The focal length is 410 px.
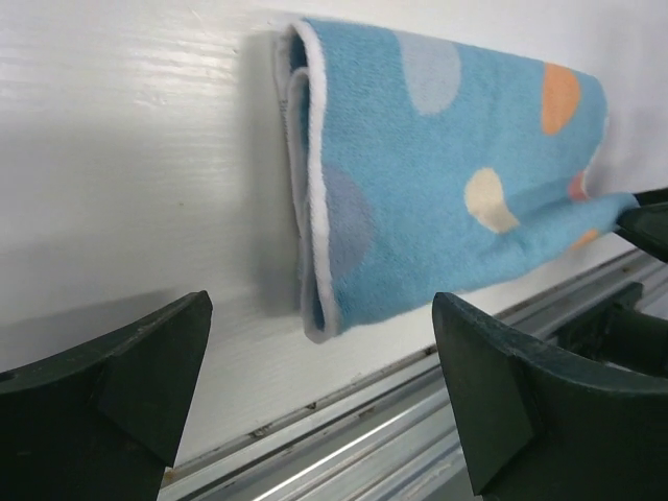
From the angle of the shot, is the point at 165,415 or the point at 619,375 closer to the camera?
the point at 619,375

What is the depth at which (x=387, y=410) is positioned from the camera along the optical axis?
255 millimetres

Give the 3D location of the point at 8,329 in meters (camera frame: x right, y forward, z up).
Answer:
(-0.103, 0.126, -0.023)

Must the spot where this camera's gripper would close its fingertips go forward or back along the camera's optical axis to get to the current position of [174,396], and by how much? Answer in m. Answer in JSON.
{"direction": "back", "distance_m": 0.031}

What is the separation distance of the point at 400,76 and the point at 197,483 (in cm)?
20.0

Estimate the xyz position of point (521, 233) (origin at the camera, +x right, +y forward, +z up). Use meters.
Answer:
(0.105, 0.231, 0.013)

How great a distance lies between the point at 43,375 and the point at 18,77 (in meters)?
0.089

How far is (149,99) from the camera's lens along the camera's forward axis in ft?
0.444

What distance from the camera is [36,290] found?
0.128 meters

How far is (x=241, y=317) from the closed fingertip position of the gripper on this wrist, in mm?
45

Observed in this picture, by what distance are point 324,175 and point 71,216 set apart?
0.088m

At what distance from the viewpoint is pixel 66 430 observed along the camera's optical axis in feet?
0.236

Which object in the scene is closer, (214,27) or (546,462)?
(546,462)

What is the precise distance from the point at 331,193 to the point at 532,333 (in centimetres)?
27.5

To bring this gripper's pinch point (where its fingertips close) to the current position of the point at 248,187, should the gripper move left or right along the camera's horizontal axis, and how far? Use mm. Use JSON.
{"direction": "left", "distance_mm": 30}

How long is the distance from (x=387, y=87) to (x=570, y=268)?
0.294 m

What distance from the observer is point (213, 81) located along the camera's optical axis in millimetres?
146

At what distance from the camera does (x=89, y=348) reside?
9.3cm

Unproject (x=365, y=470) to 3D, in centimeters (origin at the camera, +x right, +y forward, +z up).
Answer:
(1.8, 25.6, -13.5)

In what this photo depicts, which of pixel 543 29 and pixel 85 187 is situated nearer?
pixel 85 187

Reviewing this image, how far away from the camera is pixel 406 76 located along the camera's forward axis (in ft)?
0.573

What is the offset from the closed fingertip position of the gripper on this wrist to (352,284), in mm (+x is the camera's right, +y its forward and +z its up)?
(12, 27, 4)

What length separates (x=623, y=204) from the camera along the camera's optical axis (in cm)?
26.8

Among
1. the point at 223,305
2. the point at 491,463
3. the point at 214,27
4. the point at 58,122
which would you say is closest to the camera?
the point at 491,463

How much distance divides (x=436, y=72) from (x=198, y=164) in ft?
0.375

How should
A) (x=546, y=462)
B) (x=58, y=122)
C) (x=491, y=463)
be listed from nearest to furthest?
(x=546, y=462), (x=491, y=463), (x=58, y=122)

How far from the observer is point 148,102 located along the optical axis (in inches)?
5.33
